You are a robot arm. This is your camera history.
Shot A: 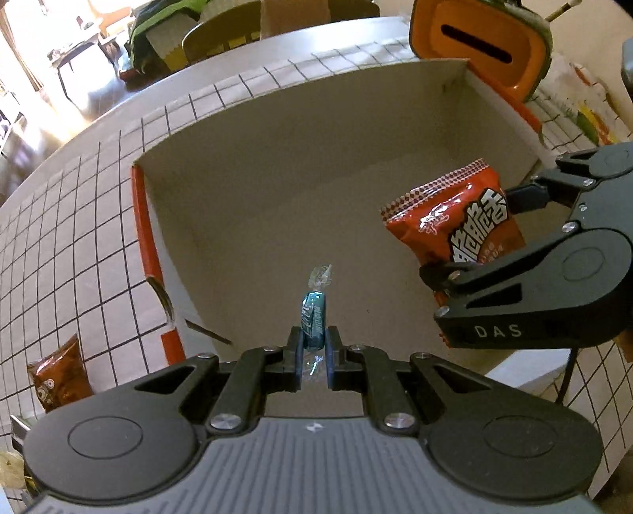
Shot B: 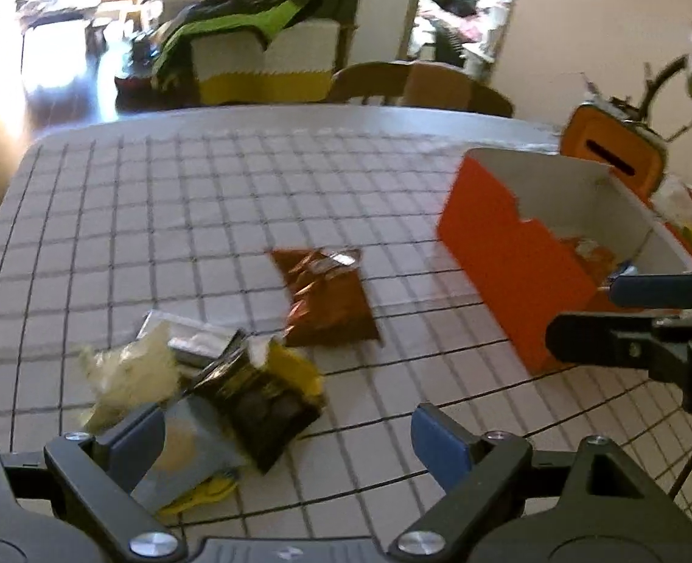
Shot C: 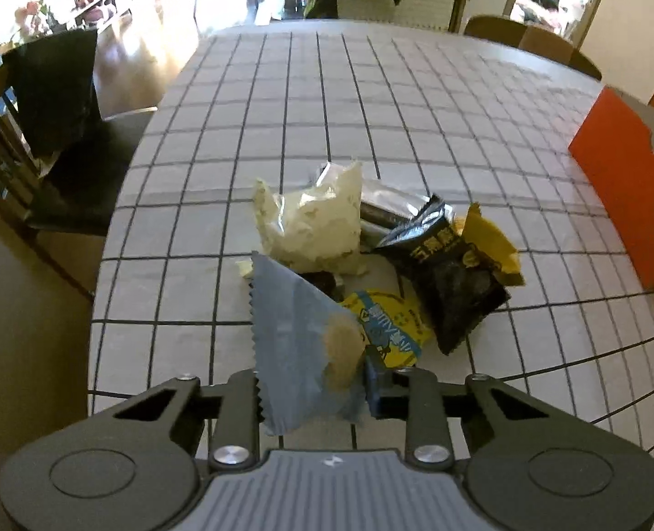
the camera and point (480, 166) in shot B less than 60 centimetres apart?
yes
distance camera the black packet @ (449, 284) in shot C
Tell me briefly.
Approximately 17.9 centimetres.
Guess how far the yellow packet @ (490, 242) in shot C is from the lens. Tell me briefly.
I'd say 17.9 centimetres.
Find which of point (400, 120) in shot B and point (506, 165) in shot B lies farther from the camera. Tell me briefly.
Point (400, 120) in shot B lies farther out.
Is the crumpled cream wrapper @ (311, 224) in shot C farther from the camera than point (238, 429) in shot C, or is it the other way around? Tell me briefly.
The crumpled cream wrapper @ (311, 224) in shot C is farther.
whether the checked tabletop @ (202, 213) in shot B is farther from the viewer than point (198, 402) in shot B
yes
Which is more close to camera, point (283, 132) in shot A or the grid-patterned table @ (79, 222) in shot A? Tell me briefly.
Pretty sure it's point (283, 132) in shot A.
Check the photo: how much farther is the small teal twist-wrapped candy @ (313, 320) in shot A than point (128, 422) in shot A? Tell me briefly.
Around 8.1 centimetres deeper.
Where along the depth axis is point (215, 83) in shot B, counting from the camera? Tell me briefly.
Approximately 188.1 centimetres.
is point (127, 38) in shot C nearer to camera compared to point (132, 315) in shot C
no
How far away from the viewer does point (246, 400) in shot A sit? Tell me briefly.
Its depth is about 6.8 centimetres.
